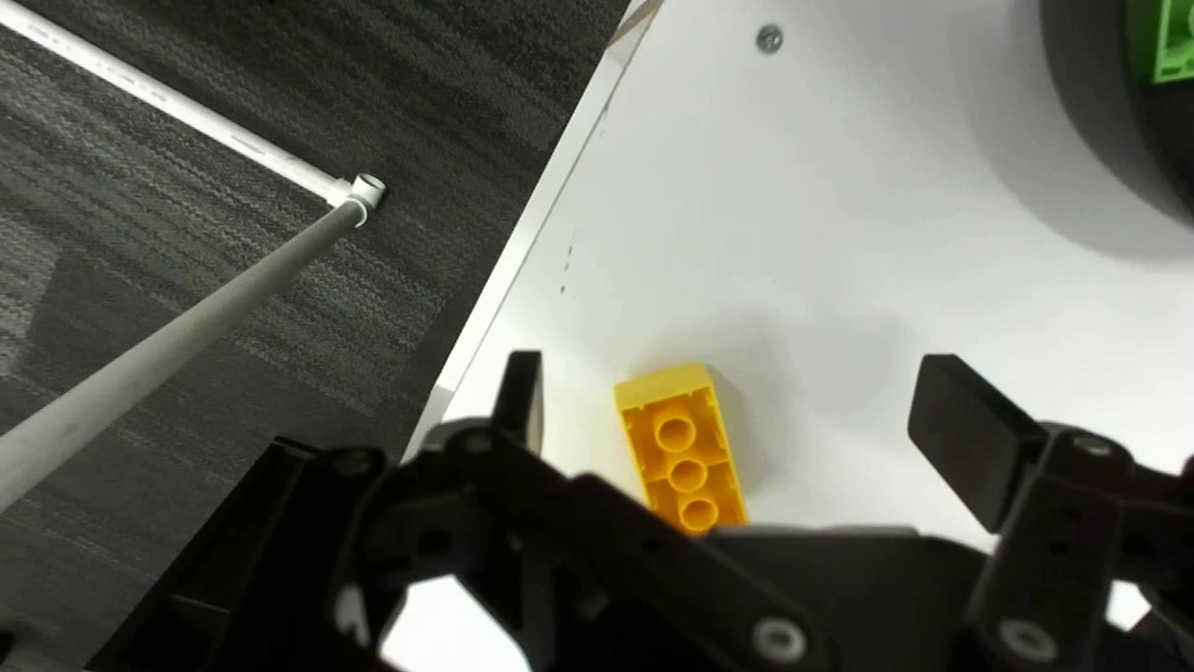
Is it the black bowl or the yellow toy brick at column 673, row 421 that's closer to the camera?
the black bowl
